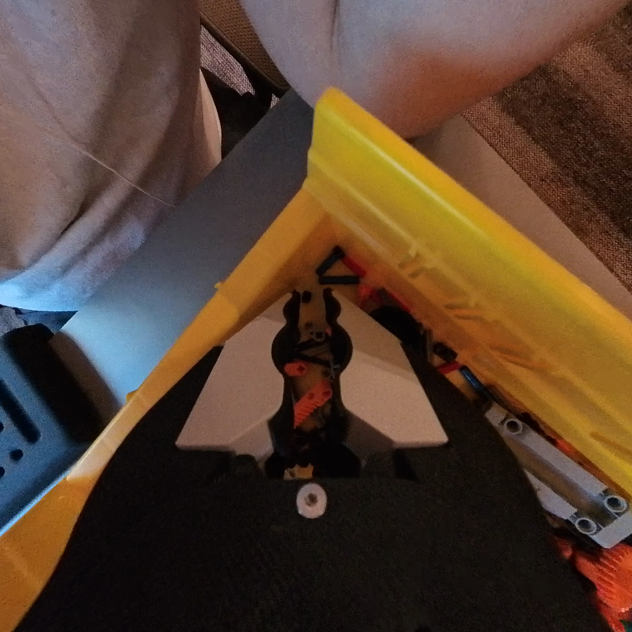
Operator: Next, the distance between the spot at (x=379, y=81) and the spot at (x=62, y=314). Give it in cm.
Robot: ~40.5cm
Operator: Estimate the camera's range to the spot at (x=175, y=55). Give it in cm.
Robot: ~14.8cm
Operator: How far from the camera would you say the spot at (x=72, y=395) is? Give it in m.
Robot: ~0.191m
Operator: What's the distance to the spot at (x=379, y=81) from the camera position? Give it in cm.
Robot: ~9.4cm
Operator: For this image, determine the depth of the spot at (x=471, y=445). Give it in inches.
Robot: ~2.5in
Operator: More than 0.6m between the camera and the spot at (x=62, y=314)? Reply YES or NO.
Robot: NO
